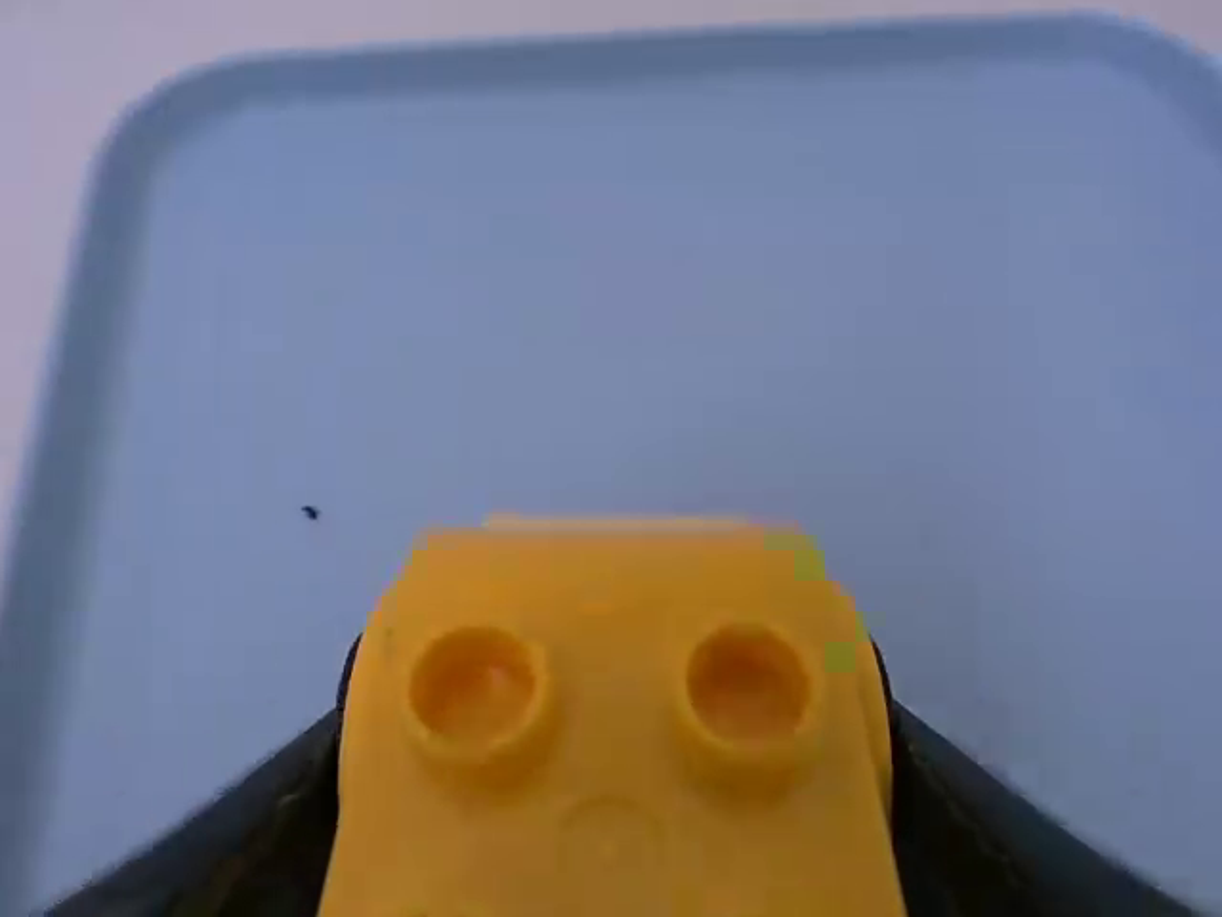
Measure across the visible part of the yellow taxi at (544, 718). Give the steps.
Real size ≈ 5.5 cm
Endpoints: (342, 718), (886, 718)
Apparent size = 886 - 342 = 544 px
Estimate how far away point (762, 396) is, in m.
0.15
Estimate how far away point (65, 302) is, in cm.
16.1
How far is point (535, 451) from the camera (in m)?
0.15
